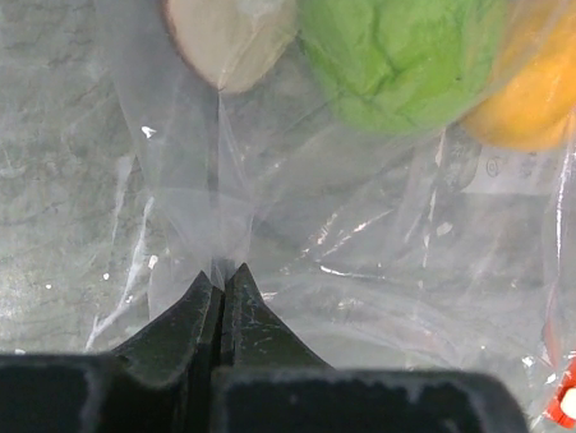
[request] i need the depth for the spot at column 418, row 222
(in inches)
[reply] 9.9 inches
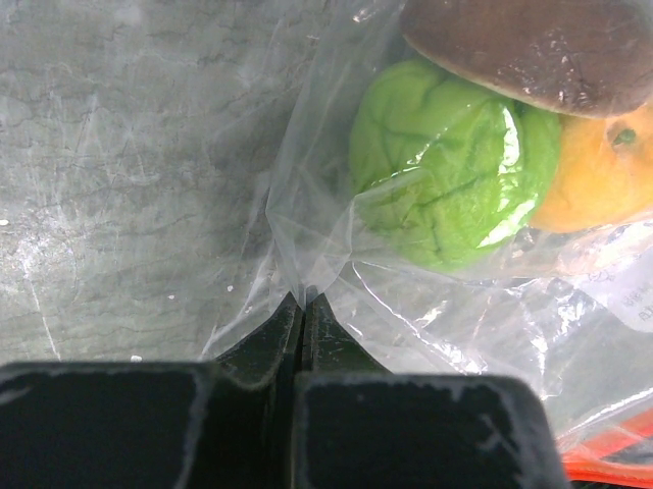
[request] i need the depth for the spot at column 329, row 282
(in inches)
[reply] 6.8 inches
